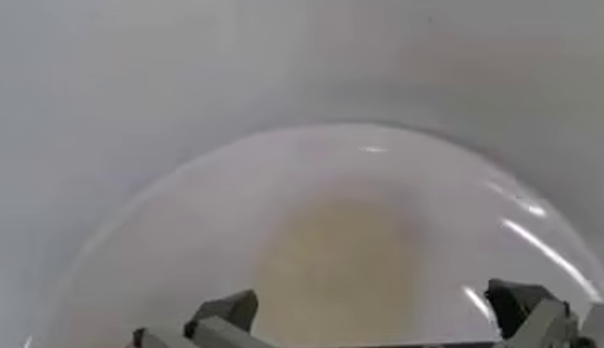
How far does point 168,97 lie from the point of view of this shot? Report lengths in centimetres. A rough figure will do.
30

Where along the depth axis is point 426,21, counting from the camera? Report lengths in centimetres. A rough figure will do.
32

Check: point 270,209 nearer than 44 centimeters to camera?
Yes

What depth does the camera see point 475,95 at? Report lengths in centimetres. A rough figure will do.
32

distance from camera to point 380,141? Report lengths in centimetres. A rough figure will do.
29

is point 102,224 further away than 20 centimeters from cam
Yes

